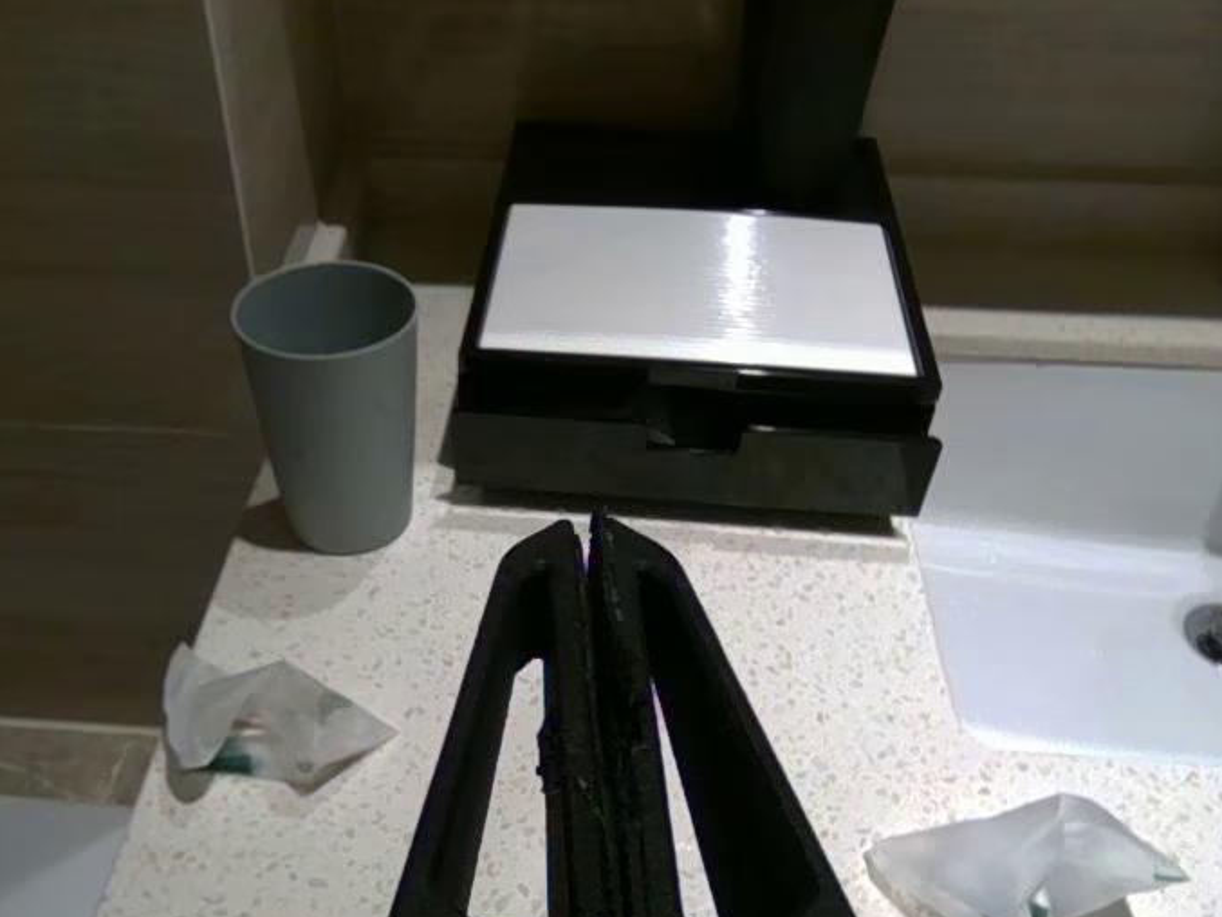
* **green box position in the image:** not in this picture
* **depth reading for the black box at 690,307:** 55.4 cm
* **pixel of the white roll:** not in this picture
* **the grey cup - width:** 6.6 cm
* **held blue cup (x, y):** not in view
